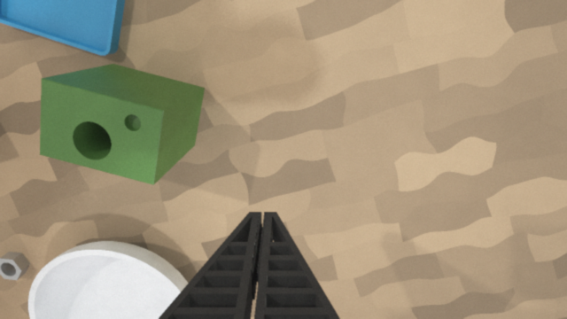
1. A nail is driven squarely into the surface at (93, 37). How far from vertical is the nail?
0°
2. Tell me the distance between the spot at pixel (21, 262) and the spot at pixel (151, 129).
0.210 m
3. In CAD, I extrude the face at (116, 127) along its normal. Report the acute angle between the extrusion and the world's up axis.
0°
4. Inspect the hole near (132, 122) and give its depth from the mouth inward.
0.004 m
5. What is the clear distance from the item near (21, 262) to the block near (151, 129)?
0.143 m
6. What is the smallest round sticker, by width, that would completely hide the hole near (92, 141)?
0.021 m
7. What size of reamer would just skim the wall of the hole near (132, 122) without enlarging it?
0.009 m
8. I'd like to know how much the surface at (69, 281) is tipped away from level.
40°
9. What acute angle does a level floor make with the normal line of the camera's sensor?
70°
